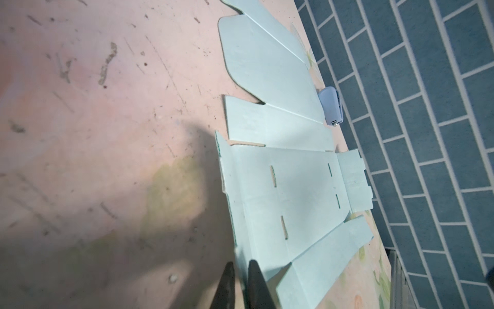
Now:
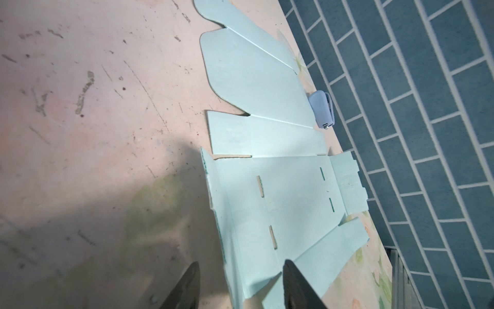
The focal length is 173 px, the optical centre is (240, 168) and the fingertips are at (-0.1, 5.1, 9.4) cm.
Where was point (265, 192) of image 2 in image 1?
[278, 182]
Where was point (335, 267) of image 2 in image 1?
[340, 262]
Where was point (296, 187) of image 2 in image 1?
[306, 181]
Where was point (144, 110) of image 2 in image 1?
[164, 88]
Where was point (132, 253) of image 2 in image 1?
[153, 230]
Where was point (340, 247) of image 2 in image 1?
[346, 243]
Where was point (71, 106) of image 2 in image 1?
[95, 76]
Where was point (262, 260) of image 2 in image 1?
[274, 248]
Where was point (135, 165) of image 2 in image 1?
[155, 142]
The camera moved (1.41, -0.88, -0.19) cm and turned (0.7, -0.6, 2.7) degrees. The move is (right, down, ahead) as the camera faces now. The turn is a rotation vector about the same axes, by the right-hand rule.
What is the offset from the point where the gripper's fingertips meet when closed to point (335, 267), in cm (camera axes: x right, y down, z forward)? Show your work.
In image 1: (340, 262)
Lens distortion: small
Without the rotation = (340, 262) rotated by (-0.7, 0.6, -2.7) degrees = (348, 260)
Disparity in x = 348 - 335 = 13 px
Pixels from centre = 348 - 240 = 108 px
Depth = (focal length × move right - pixels from centre × move ahead) / disparity = (173 × 1.41 - 108 × (-0.19)) / 13 = (243.93 - (-20.52)) / 13 = 264.45 / 13 = 20.3 cm
Right of the camera ≈ 11.2 cm
Down from the camera ≈ 10.8 cm
From the fingertips = (right, down, depth) - fingertips = (11.2, 10.8, 20.3) - (-0.1, 5.1, 9.4) = (11.3, 5.7, 10.9) cm
Between the fingers? no
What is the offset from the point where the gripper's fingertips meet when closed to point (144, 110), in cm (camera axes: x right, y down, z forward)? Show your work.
In image 1: (164, 88)
Lens distortion: small
Without the rotation = (164, 88) rotated by (-0.7, 0.6, -2.7) degrees = (163, 94)
Disparity in x = 163 - 144 = 19 px
Pixels from centre = 163 - 240 = -77 px
Depth = (focal length × move right - pixels from centre × move ahead) / disparity = (173 × 1.41 - (-77) × (-0.19)) / 19 = (243.93 - 14.63) / 19 = 229.3 / 19 = 12.1 cm
Right of the camera ≈ -6.7 cm
Down from the camera ≈ -3.8 cm
From the fingertips = (right, down, depth) - fingertips = (-6.7, -3.8, 12.1) - (-0.1, 5.1, 9.4) = (-6.6, -8.9, 2.7) cm
Between the fingers? no
